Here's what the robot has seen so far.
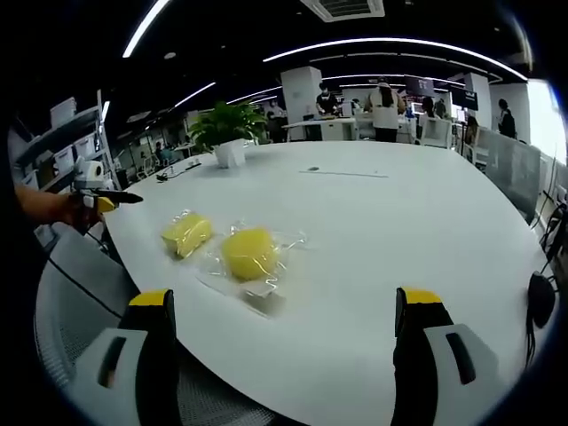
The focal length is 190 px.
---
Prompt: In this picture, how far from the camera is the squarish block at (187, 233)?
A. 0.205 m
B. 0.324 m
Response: B

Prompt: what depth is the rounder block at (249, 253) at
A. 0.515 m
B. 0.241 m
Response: B

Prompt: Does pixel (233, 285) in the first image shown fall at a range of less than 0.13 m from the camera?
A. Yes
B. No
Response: B

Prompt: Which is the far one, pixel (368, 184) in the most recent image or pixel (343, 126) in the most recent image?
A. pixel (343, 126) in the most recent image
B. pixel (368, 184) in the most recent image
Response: A

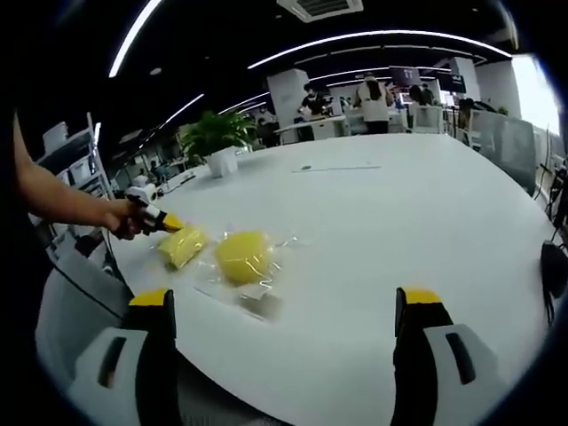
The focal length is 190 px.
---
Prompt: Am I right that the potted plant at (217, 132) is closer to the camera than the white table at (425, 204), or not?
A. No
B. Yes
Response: A

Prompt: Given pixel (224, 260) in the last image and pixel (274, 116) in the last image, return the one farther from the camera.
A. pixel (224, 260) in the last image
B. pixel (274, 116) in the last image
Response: B

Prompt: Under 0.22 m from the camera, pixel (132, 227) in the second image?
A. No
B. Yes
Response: A

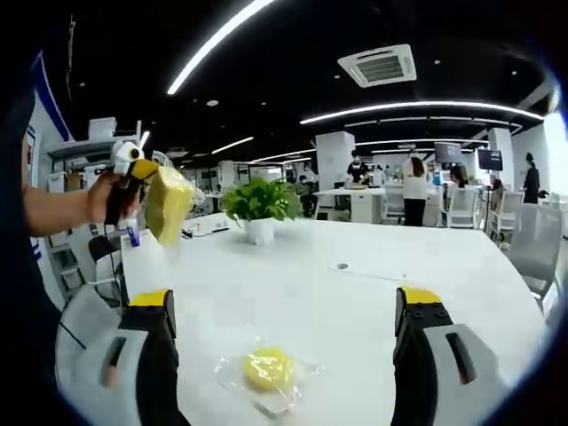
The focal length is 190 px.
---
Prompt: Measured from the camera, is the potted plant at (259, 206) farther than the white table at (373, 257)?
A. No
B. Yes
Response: B

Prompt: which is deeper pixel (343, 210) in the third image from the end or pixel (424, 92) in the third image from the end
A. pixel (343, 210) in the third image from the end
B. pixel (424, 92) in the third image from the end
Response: B

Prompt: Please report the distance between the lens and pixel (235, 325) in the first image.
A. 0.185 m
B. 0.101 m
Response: A

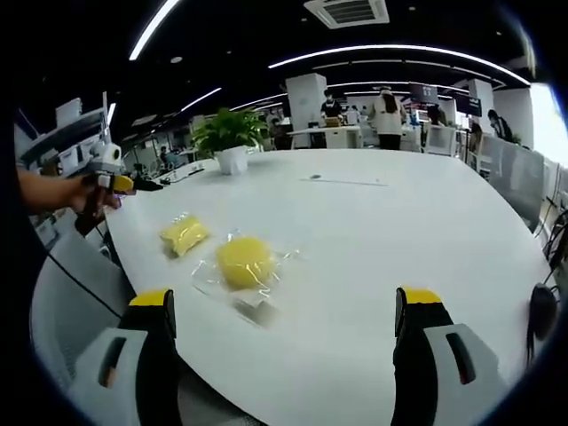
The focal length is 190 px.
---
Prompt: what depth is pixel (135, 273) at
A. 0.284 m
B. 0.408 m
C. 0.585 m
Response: A

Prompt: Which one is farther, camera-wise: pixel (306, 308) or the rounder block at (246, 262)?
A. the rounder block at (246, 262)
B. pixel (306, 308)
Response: A

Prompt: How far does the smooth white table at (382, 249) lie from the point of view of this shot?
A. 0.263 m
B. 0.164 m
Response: A

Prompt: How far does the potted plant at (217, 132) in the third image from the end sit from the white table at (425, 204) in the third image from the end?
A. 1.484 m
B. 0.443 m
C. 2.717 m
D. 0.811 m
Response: D

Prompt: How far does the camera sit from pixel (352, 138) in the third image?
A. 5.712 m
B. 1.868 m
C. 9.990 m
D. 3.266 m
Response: A

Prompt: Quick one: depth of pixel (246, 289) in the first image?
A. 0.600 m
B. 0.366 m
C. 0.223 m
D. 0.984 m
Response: C

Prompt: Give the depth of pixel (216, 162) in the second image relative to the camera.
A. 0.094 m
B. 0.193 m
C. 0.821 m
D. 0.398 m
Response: C

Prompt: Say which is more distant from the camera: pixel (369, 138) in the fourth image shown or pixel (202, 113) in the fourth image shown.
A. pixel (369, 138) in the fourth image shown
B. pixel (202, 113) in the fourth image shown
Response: B

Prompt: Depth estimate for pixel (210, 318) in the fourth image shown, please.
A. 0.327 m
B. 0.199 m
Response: B

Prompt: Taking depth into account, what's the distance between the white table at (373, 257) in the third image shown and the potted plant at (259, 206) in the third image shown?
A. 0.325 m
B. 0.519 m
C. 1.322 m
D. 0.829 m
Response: B

